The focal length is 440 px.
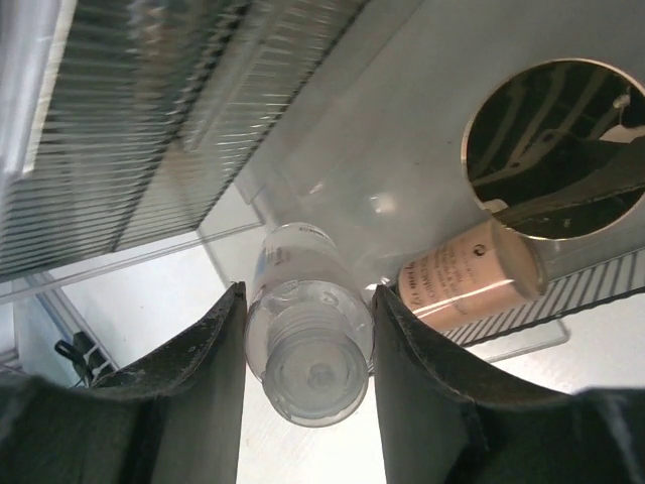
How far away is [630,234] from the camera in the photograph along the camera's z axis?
165 mm

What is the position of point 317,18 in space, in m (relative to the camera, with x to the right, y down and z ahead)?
(-0.002, -0.076, 0.147)

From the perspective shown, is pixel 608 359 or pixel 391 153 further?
pixel 391 153

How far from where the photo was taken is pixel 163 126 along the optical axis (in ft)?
0.487

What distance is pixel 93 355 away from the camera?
51.6 centimetres

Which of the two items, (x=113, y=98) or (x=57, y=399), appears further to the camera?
(x=113, y=98)

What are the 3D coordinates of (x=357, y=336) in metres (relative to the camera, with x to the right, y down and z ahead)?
(0.010, 0.027, 0.125)

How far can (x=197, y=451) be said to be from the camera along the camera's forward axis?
0.076 meters

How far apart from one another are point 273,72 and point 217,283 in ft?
0.714

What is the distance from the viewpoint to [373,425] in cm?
27.3

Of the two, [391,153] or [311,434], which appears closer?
[391,153]

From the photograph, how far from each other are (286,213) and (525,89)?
170 mm

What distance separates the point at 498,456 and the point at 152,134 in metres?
0.140

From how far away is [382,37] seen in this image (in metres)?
0.209

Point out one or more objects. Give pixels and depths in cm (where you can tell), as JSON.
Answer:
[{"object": "round gold-rimmed disc", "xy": [562, 146], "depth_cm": 13.0}, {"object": "clear plastic bottle", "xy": [310, 343]}, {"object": "tan bottle", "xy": [467, 278], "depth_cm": 17.1}]

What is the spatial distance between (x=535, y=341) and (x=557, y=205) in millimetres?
91

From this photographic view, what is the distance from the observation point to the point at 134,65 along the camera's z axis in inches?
4.71

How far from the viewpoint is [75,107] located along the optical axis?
0.119 m
